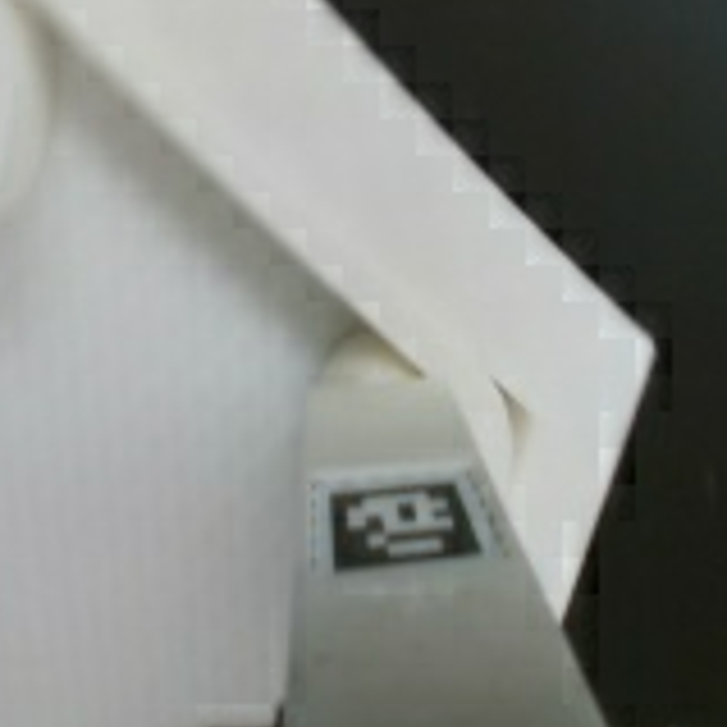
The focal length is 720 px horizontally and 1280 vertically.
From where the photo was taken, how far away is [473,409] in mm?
157

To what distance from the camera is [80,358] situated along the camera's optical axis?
177mm

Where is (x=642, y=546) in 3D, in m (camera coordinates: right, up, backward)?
(0.076, -0.028, -0.194)

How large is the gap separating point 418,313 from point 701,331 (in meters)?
0.09

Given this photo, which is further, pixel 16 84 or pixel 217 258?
pixel 217 258

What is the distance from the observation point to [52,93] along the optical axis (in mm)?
168

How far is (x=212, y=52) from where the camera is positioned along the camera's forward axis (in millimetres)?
145

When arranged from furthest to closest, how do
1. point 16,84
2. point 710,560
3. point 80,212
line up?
point 710,560, point 80,212, point 16,84

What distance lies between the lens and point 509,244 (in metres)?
0.15

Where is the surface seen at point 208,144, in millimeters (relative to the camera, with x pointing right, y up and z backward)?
(-31, 25, -147)

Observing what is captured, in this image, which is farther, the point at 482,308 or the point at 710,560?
the point at 710,560

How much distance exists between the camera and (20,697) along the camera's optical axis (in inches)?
7.33

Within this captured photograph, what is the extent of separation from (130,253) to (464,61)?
0.276ft

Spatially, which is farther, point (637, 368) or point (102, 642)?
point (102, 642)

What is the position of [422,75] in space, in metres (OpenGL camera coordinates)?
(0.014, 0.039, -0.176)

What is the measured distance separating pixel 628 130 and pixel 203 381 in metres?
0.11

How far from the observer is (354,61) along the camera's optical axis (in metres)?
0.15

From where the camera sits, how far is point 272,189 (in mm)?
148

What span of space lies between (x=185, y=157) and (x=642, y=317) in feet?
0.39

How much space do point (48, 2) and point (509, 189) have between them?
105 mm

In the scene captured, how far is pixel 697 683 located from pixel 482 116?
0.359 ft

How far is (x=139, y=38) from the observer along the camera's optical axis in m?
0.14

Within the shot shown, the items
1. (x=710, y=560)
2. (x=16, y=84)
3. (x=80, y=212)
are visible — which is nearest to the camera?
(x=16, y=84)
